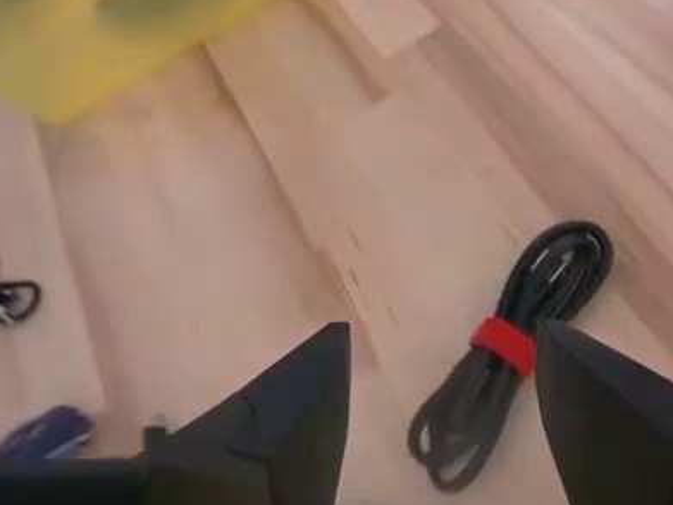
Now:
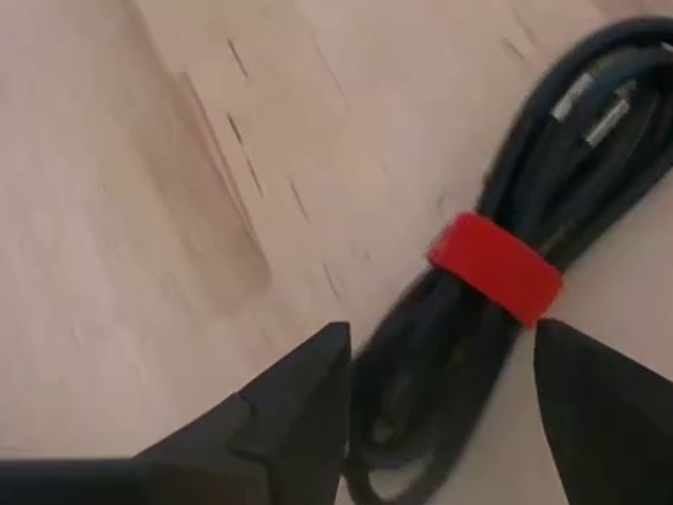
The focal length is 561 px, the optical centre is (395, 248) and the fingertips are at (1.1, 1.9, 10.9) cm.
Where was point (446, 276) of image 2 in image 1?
[480, 349]
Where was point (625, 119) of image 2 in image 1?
[568, 271]
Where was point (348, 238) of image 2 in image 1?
[423, 337]
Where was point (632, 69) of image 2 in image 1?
[571, 244]
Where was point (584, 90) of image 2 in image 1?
[546, 255]
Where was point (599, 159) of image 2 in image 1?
[554, 292]
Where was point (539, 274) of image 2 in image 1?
[530, 348]
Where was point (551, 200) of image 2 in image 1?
[532, 312]
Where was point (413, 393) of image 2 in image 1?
[465, 414]
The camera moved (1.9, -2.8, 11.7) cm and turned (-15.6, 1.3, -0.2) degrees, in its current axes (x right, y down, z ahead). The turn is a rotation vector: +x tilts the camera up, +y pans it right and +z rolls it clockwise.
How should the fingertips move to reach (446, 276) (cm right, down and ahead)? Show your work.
In image 1: (480, 349)
Lens distortion: small
With the camera's turn undone = (480, 349) rotated by (15.6, -1.3, 0.2) degrees = (466, 195)
Parallax in y = 195 - 276 = -81 px
Pixels from centre = 195 - 248 = -53 px
Depth = (focal length * move down - pixels from centre * move ahead) / parallax = (561 * (-2.8) - (-53) * 11.7) / (-81) = (-1570.8 - (-620.1)) / (-81) = -950.7 / (-81) = 11.7 cm
Right of the camera = (x - centre x) * depth / focal length = (446 - 395) * 11.7 / 561 = 1.1 cm
Down from the camera = (y - centre y) * depth / focal length = (276 - 248) * 11.7 / 561 = 0.6 cm
Offset = (right, down, depth) - fingertips = (1.1, 0.6, 11.7) - (1.1, 1.9, 10.9) = (0.0, -1.3, 0.8) cm
Between the fingers? maybe
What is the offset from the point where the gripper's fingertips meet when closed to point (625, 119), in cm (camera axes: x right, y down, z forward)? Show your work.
In image 1: (568, 271)
Lens distortion: small
With the camera's turn undone = (568, 271) rotated by (15.6, -1.3, 0.2) degrees = (559, 117)
Parallax in x = 559 - 625 = -66 px
Pixels from centre = 559 - 395 = 164 px
Depth = (focal length * move right - pixels from centre * move ahead) / parallax = (561 * 1.9 - 164 * 11.7) / (-66) = (1065.9 - 1918.8) / (-66) = -852.9 / (-66) = 12.9 cm
Right of the camera = (x - centre x) * depth / focal length = (625 - 395) * 12.9 / 561 = 5.3 cm
Down from the camera = (y - centre y) * depth / focal length = (119 - 248) * 12.9 / 561 = -3.0 cm
Offset = (right, down, depth) - fingertips = (5.3, -3.0, 12.9) - (1.1, 1.9, 10.9) = (4.2, -4.9, 2.0) cm
Between the fingers? no
